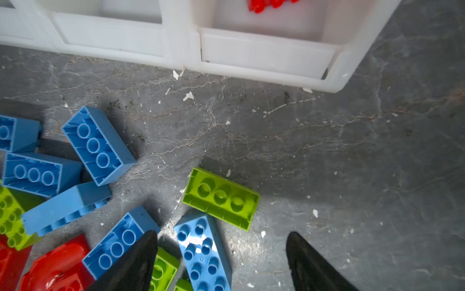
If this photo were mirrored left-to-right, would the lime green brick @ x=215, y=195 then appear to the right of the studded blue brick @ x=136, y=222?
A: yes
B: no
B
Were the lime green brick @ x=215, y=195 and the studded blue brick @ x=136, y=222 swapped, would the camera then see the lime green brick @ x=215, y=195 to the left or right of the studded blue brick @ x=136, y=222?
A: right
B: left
B
